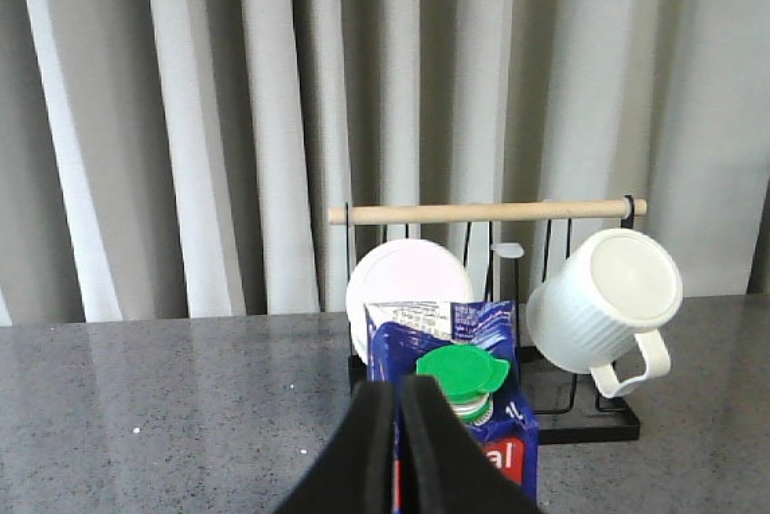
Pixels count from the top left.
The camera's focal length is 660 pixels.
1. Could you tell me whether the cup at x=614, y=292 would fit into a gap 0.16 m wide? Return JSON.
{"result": true}
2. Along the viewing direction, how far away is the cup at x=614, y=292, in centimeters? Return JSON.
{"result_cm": 43.6}
